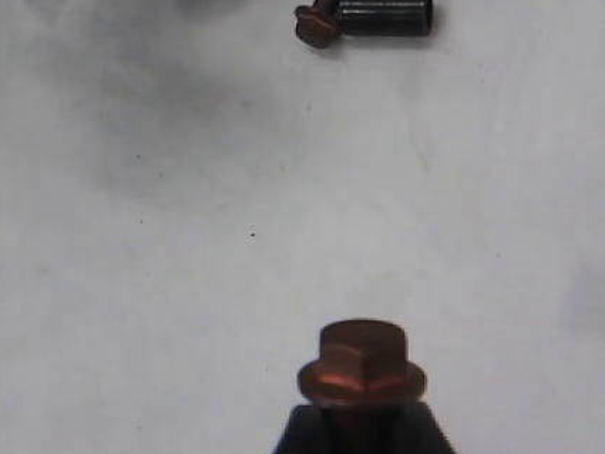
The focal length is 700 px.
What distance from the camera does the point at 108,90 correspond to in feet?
1.052

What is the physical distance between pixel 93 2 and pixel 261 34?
3.33 inches

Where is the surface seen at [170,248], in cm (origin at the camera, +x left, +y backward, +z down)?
(5.6, -30.2, 0.9)

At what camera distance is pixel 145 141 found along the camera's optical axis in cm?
31.2

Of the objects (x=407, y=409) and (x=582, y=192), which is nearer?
(x=407, y=409)

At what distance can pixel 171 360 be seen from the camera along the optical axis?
0.296m

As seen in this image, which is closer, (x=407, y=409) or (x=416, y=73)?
(x=407, y=409)

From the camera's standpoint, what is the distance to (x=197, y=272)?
297mm

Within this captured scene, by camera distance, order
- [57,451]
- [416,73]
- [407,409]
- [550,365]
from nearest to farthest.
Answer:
[407,409] < [550,365] < [416,73] < [57,451]

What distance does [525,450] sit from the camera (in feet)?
0.809

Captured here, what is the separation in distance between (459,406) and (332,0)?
164 mm

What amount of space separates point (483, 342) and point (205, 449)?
12.1cm

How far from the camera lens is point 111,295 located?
309 mm

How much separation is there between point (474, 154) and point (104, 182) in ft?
0.529

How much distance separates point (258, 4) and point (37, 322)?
16.9 cm

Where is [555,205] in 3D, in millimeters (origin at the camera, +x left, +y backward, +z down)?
(-94, -253, -8)

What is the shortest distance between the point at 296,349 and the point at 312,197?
62 mm

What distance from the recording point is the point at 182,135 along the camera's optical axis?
306 millimetres

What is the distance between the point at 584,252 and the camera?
0.812 feet

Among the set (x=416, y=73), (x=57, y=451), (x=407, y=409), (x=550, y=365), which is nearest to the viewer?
(x=407, y=409)

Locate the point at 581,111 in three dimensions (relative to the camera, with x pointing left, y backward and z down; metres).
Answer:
(-0.103, -0.253, -0.043)

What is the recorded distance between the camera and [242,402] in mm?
284
